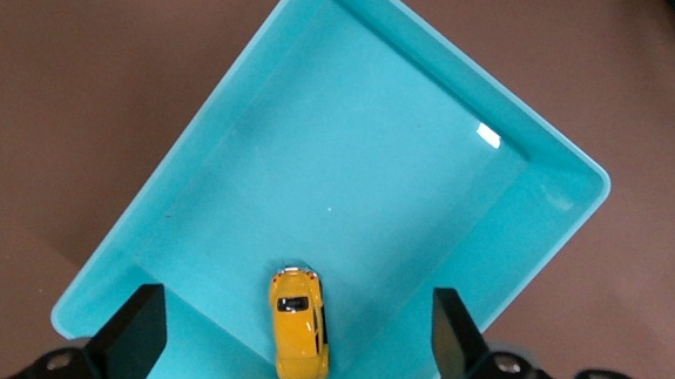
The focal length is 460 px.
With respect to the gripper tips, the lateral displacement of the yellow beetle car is 0.5 in left.
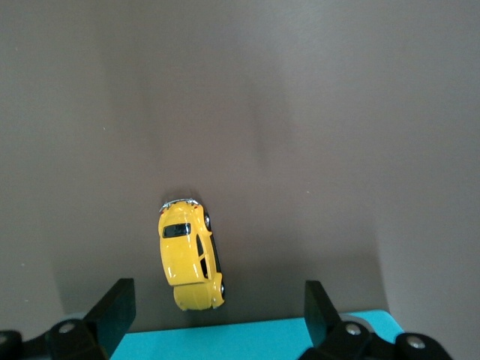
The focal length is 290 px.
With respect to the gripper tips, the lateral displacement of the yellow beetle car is 1.3 in left.
